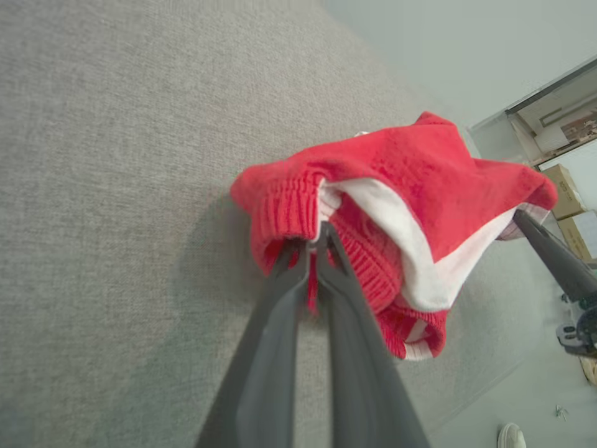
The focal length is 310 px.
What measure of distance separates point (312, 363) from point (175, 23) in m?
0.215

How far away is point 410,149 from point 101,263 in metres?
0.192

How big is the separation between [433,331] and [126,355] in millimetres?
181

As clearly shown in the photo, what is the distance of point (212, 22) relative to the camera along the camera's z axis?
0.199 m

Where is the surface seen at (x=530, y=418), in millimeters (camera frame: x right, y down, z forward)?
(808, 680, 1020)

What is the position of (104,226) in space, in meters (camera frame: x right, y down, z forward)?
(-0.077, 0.001, 0.121)

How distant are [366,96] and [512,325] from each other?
1.168 feet

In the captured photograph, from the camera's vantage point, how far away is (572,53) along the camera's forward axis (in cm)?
88.2

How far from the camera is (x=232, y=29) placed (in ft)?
0.687

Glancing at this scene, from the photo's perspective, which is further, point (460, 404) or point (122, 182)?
point (460, 404)

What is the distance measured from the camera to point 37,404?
97mm

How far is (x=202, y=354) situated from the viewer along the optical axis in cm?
13.3

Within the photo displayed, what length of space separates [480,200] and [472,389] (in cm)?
19.5

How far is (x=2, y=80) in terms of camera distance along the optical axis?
4.39 inches

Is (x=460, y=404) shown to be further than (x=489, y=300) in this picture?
No

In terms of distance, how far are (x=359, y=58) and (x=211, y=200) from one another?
0.296 meters

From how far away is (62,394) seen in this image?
102mm

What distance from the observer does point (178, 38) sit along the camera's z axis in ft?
0.571

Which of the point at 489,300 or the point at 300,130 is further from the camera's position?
the point at 489,300

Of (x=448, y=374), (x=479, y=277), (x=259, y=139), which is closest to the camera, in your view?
(x=259, y=139)

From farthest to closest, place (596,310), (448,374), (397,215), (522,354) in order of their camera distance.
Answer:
(522,354) > (448,374) > (596,310) > (397,215)

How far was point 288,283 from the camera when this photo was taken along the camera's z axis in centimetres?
7.9

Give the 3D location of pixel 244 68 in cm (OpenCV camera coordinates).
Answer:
(-3.6, -10.6, 20.2)
